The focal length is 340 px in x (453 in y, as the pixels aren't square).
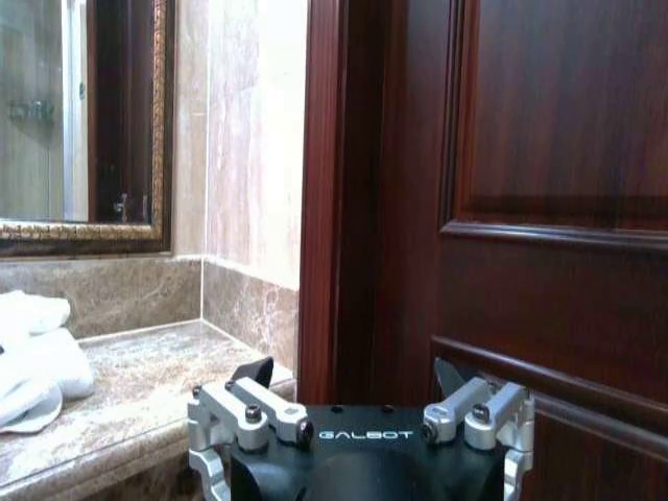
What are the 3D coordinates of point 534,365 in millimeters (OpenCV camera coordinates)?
(254, 109, 442)

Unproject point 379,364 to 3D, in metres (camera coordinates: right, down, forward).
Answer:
(0.071, 0.148, 0.607)

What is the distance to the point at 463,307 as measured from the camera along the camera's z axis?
0.505 meters

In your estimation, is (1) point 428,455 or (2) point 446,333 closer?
(1) point 428,455

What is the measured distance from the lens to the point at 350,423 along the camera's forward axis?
13.5 centimetres

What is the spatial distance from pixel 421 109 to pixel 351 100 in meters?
0.113

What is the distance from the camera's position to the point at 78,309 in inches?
25.91

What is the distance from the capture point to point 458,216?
514 mm

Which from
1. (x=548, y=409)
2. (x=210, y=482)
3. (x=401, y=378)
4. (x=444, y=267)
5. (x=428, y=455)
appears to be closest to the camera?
(x=428, y=455)

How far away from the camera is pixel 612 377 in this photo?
1.275ft

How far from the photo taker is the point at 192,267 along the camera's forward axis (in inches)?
32.23

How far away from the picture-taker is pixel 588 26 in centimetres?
40.2

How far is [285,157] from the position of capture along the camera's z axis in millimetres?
637

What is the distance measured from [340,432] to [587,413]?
41.3 cm

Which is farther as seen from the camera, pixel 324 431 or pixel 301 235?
pixel 301 235

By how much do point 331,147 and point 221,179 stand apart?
0.370m

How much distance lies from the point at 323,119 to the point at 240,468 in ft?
1.561

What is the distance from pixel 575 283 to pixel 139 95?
819 millimetres

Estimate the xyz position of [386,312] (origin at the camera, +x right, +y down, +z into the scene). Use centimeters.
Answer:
(8.2, 7.7, 59.7)

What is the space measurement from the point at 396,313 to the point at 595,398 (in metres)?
0.280

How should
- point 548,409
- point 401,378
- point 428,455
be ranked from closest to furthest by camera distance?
point 428,455, point 548,409, point 401,378

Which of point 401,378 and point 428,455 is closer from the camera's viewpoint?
point 428,455

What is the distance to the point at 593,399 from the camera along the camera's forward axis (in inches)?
15.73
